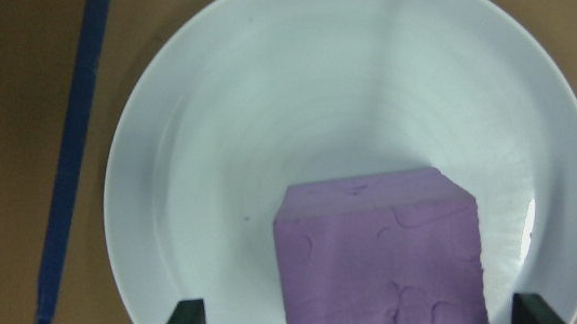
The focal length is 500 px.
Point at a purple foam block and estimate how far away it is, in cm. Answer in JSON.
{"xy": [378, 251], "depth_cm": 14.6}
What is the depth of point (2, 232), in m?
0.212
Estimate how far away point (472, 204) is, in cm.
14.6
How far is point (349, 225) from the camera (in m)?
0.146
